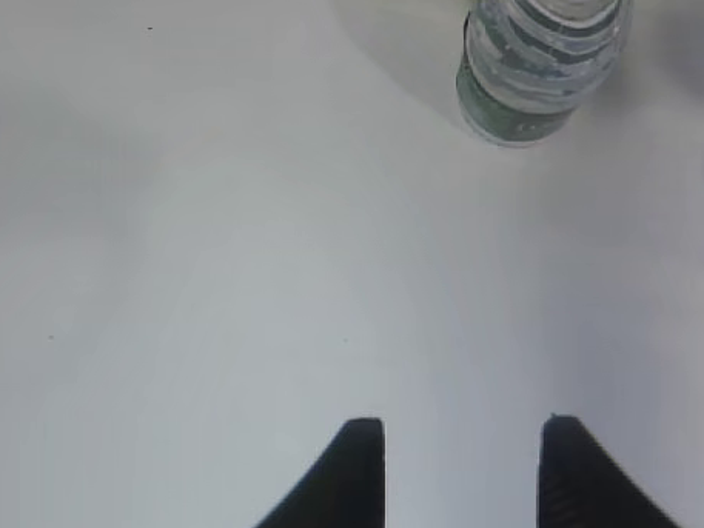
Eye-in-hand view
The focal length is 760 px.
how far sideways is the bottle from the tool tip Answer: The lateral move that lines the hand up with the bottle is 1.2 in to the right.
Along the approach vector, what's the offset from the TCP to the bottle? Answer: Moving straight along its axis, the tool tip reaches the level of the bottle after 6.8 in.
